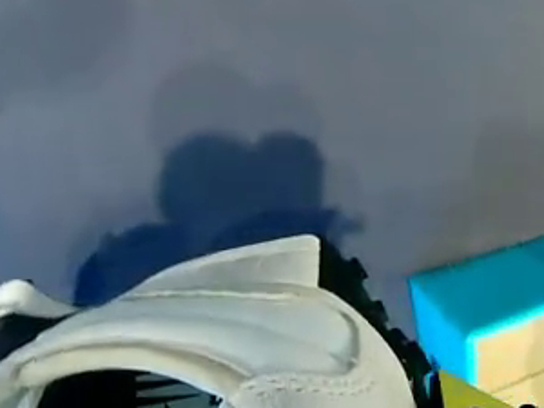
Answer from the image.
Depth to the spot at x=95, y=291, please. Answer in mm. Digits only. 394
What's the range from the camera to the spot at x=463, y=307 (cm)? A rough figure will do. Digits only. 29
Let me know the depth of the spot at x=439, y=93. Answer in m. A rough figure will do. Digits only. 0.35
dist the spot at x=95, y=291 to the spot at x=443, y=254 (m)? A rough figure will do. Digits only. 0.39
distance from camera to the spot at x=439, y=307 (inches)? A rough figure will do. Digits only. 12
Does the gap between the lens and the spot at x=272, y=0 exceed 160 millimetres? yep
